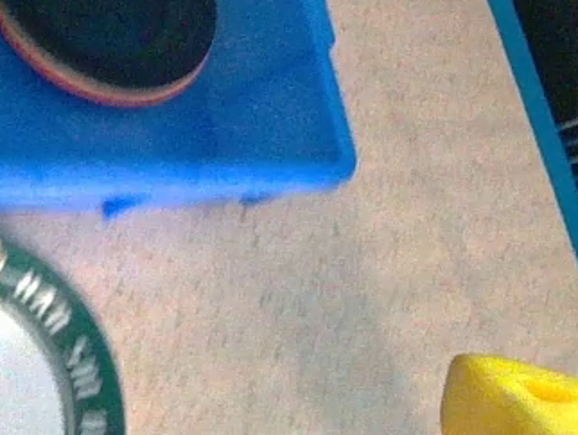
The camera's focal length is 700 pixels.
* **closer one (point (499,112), the blue plastic bin at (309,101)):** the blue plastic bin at (309,101)
* **Euclidean point (15,272)–the blue plastic bin at (309,101):** 176 mm
* **nearest to cam (point (246,69)|point (15,272)):** point (15,272)
* **range to point (268,295):** 441 mm
* **point (420,322) camera range:** 532 mm
* **point (69,360) camera distance:** 332 mm
* **point (268,295) → point (525,103) length:** 425 mm
* **point (525,103) z distance from camera:** 742 mm
